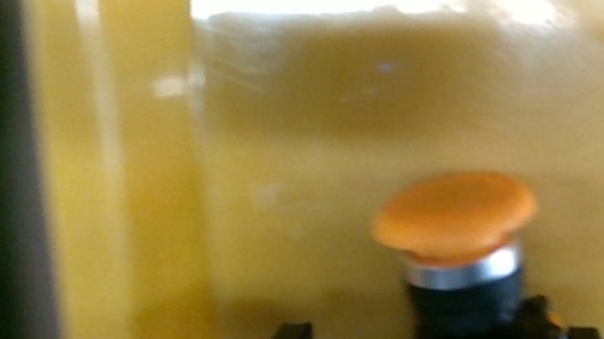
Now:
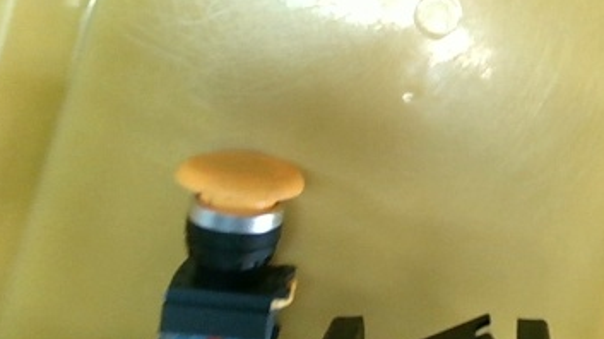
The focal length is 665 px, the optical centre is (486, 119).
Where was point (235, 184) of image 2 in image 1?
[452, 224]
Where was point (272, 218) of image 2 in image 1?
[512, 252]
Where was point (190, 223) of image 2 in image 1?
[414, 289]
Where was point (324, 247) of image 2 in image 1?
[568, 260]
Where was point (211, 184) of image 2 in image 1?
[423, 234]
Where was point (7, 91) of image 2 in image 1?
[141, 205]
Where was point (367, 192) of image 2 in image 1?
[597, 176]
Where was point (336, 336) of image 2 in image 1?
on the gripper
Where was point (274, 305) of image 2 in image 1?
out of view
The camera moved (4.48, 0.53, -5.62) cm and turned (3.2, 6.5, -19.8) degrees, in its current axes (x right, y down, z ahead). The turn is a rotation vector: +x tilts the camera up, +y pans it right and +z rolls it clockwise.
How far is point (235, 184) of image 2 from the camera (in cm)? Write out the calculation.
Same point in image 1: (452, 224)
Lens distortion: small
Without the rotation = (452, 224) rotated by (-3.2, -6.5, 19.8) degrees = (335, 232)
Shift in x = 335 − 235 = 100 px
Pixels from centre = 335 − 486 = -151 px
Depth = (focal length × move right − pixels from centre × move ahead) ÷ shift = (665 × 4.48 − (-151) × (-5.62)) ÷ 100 = (2979.2 − 848.62) ÷ 100 = 2130.58 ÷ 100 = 21.3 cm
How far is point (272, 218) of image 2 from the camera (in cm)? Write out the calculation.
Same point in image 1: (512, 252)
Lens distortion: small
Without the rotation = (512, 252) rotated by (-3.2, -6.5, 19.8) degrees = (384, 279)
Shift in x = 384 − 272 = 112 px
Pixels from centre = 384 − 486 = -102 px
Depth = (focal length × move right − pixels from centre × move ahead) ÷ shift = (665 × 4.48 − (-102) × (-5.62)) ÷ 112 = (2979.2 − 573.24) ÷ 112 = 2405.96 ÷ 112 = 21.5 cm
